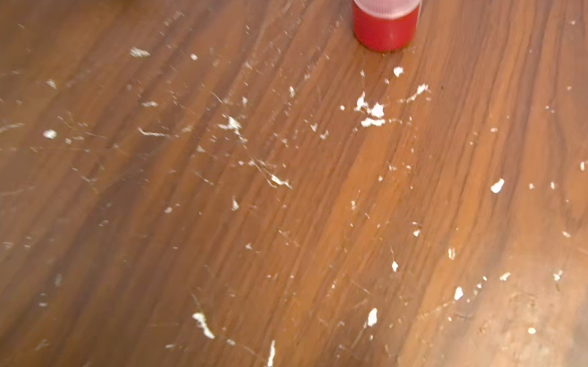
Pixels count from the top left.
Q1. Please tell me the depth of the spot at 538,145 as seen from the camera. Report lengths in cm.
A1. 15.8 cm.

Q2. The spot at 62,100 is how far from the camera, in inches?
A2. 8.3 in.

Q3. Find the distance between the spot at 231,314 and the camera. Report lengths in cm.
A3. 15.7 cm.

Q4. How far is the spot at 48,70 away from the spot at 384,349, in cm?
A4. 21.7 cm.

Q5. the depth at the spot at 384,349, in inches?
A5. 5.6 in.

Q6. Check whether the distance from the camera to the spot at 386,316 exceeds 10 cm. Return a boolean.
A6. True

